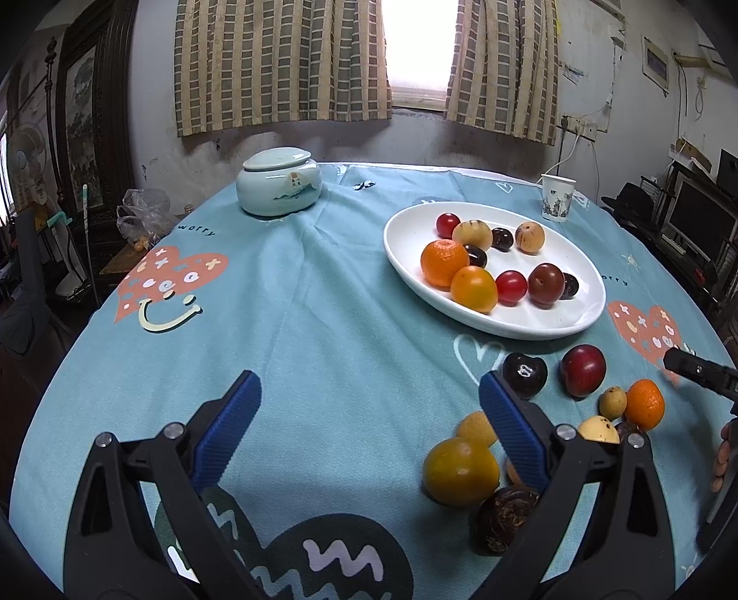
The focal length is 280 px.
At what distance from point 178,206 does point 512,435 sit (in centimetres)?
149.7

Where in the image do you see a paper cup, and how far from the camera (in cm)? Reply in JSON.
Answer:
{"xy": [557, 198], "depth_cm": 41.2}

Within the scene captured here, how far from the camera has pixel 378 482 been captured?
0.132m

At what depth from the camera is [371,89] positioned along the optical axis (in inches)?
31.55

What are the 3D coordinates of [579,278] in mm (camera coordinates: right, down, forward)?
(249, -17, 268)

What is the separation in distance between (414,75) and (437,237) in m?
0.903

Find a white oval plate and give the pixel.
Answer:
[572, 323]

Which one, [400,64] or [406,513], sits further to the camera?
[400,64]

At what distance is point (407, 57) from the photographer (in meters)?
0.786

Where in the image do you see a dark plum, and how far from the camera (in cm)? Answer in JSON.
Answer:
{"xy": [525, 375], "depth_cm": 16.7}

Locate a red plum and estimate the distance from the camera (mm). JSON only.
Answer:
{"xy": [582, 370], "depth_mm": 157}

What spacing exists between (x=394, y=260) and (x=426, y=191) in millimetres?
301

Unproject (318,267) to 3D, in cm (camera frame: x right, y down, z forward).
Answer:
(-5.1, -2.5, 28.4)

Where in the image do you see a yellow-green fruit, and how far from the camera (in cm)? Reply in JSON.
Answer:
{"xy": [460, 470], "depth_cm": 11.1}

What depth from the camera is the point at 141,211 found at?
726 millimetres

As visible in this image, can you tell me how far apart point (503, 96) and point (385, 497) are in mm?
1069

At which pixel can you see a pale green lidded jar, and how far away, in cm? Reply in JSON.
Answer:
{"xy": [277, 183], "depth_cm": 35.7}

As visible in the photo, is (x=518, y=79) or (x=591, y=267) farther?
(x=518, y=79)

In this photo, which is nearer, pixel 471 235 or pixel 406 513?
pixel 406 513

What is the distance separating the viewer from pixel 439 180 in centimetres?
53.4

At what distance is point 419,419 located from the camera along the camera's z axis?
165 mm

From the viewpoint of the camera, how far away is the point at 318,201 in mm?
435

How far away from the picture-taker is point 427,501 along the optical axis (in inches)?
4.81
